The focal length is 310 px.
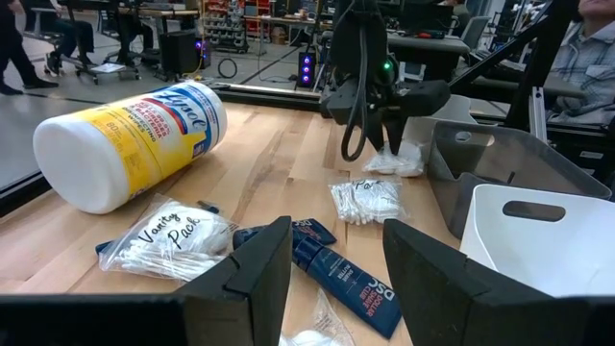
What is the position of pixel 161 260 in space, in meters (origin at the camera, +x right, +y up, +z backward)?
(-0.122, -0.070, -0.254)

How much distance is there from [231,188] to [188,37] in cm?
347.8

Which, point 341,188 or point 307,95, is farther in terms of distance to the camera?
point 307,95

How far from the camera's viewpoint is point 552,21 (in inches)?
22.56

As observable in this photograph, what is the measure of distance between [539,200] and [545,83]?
49.0 centimetres

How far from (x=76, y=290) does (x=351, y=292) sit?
232 mm

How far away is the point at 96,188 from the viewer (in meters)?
0.314

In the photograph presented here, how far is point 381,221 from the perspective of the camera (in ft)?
1.195

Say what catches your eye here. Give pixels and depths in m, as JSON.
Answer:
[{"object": "round lysol canister", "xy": [130, 139], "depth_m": 0.317}]

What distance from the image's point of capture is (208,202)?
381mm

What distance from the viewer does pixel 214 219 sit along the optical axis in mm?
296

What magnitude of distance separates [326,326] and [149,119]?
28.4 centimetres

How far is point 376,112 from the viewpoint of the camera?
394 mm

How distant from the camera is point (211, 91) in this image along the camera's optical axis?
17.56 inches

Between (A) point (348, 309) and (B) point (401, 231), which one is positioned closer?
(B) point (401, 231)

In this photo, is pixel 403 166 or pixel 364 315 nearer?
pixel 364 315

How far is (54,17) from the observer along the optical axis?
3012 millimetres

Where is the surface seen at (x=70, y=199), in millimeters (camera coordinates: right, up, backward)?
(-259, -25, -332)
